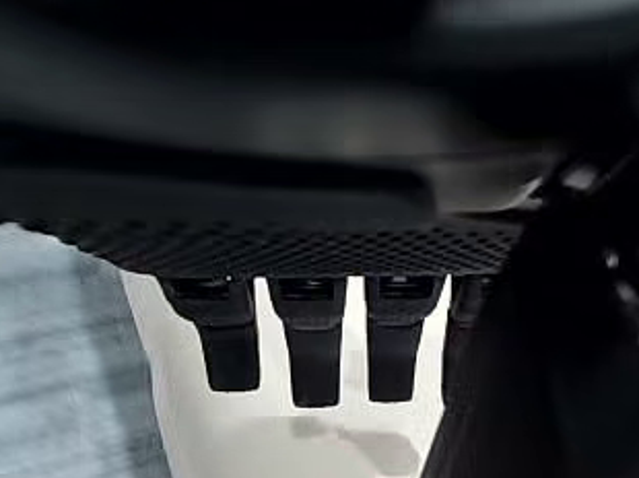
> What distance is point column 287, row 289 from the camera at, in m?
0.131 meters
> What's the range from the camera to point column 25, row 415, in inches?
26.5 inches
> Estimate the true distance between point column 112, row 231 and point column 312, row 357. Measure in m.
0.089 meters
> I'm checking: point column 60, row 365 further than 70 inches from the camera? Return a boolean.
false
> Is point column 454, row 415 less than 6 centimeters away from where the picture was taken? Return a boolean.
false
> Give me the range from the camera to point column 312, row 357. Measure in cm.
15.9 centimeters
